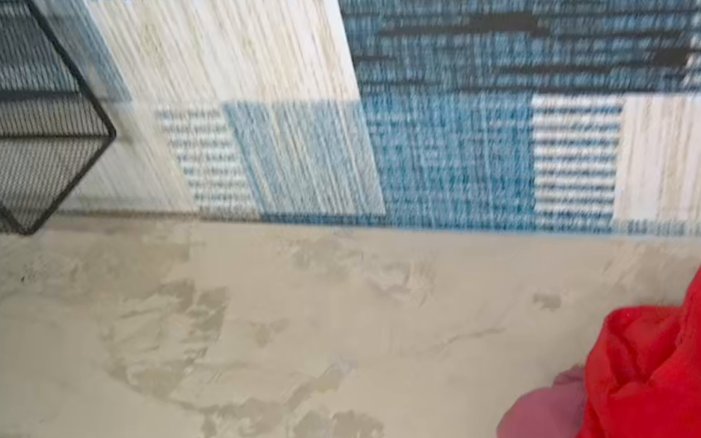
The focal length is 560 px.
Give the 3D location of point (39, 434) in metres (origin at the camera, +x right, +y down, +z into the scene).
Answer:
(-0.210, 0.144, 0.441)

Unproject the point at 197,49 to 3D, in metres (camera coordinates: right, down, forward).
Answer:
(-0.116, -0.127, 0.506)

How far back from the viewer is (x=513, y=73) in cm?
41.6

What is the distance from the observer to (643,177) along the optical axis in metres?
0.424

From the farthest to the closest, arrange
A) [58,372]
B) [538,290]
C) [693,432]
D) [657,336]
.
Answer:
1. [58,372]
2. [538,290]
3. [657,336]
4. [693,432]

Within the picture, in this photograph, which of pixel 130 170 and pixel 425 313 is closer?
pixel 425 313

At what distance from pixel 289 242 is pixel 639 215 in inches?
12.30

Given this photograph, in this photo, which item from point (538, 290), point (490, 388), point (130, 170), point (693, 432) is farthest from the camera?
point (130, 170)

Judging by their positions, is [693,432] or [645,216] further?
[645,216]

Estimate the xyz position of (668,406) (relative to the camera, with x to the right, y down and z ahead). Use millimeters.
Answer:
(146, 81, 228)

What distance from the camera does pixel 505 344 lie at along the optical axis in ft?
1.258

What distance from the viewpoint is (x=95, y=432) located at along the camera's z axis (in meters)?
0.429

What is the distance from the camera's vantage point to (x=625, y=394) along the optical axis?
0.754 ft

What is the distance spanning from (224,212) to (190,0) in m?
0.195

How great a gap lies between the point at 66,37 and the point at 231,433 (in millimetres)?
347

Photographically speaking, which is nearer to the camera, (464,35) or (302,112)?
(464,35)

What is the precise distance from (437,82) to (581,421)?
0.275 meters

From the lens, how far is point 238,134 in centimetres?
54.2

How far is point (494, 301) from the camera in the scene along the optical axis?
415 millimetres

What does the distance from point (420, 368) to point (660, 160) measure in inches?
9.66

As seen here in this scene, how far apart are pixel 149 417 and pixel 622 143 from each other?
400 millimetres

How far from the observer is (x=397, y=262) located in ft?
1.558

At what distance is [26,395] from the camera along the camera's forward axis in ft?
1.551
